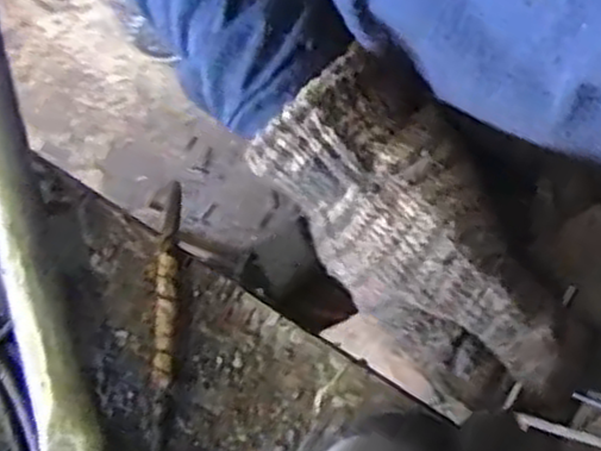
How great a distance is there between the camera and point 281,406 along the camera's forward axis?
373 mm

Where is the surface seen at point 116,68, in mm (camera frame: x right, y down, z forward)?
(-282, -249, 1370)

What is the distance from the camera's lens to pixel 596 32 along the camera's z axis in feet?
0.84

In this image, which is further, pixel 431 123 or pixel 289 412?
pixel 289 412

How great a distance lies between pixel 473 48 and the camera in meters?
0.28

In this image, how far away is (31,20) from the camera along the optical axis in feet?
4.62

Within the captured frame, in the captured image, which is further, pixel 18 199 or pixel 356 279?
pixel 18 199

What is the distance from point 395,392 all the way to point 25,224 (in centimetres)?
17.5

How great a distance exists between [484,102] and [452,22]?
0.105ft

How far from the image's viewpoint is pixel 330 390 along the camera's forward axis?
0.37 metres

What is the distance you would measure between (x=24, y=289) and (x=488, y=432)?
0.659 ft

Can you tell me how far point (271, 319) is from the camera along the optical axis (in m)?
0.38

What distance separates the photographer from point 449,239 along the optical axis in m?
0.28

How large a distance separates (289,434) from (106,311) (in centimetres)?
10.0

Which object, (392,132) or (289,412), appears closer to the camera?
(392,132)

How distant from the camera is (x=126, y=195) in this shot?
1.31m

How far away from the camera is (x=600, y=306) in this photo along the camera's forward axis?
302 millimetres

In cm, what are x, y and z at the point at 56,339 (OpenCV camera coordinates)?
(-9.9, 4.8, 36.6)

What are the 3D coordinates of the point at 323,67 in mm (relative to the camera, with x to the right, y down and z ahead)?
(10, -59, 309)

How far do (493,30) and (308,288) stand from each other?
914 millimetres

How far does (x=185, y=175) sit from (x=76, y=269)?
95.7 cm
